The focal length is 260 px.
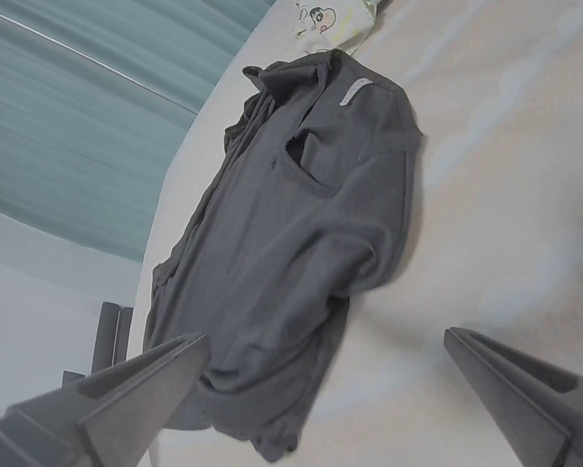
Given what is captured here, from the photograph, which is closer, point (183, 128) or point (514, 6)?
point (514, 6)

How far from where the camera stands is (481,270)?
0.092 m

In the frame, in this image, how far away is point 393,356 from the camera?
0.373 feet

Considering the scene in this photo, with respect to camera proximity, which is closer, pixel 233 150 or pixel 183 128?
pixel 233 150

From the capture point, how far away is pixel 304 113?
0.244 metres

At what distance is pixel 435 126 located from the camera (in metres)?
0.129

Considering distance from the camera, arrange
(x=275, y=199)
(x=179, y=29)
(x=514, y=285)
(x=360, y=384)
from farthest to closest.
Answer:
(x=179, y=29) → (x=275, y=199) → (x=360, y=384) → (x=514, y=285)

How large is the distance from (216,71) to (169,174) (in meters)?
0.680

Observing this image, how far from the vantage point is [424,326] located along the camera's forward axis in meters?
0.106

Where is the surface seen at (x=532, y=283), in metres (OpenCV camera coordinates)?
(0.091, 0.022, 0.073)

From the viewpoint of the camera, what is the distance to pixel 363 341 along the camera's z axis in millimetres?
130

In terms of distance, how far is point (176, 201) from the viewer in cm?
73.2

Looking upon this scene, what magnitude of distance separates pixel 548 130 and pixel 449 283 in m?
0.086

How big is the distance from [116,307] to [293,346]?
98.41 inches

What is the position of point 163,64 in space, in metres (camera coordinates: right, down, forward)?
(-0.770, -0.949, 1.239)

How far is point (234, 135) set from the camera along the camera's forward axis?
0.349 meters

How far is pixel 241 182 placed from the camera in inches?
12.25

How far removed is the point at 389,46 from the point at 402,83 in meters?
0.058

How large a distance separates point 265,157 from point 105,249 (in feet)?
8.614

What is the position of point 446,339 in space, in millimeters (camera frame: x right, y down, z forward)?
(58, 42, 85)

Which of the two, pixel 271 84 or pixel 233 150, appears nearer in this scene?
pixel 271 84

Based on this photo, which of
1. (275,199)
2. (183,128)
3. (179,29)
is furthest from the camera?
(183,128)

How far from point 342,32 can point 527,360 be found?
0.287 meters
